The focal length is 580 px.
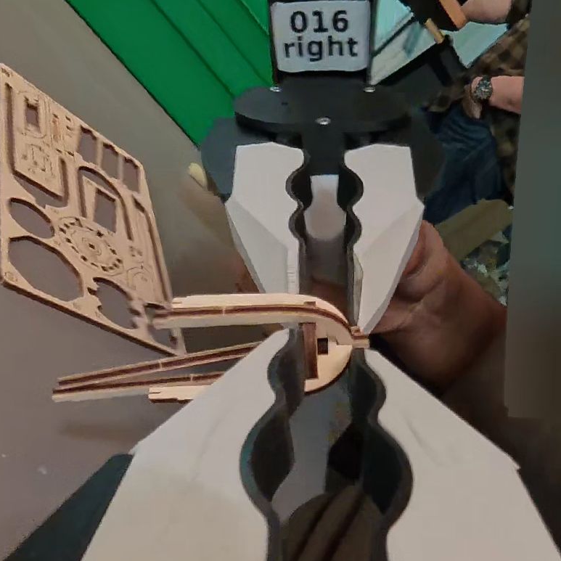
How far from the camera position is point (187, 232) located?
40.3 cm

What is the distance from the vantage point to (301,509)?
0.287 metres

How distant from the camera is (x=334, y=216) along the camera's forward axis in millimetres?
249

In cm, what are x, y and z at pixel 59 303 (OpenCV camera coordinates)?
(-8.9, 1.3, 25.3)

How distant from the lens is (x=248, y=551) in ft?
0.241

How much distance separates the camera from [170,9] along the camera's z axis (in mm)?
488

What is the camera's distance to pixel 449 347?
353 mm

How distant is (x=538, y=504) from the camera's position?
0.257 feet

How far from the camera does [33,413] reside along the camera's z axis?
0.680 ft

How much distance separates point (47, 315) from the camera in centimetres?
24.9
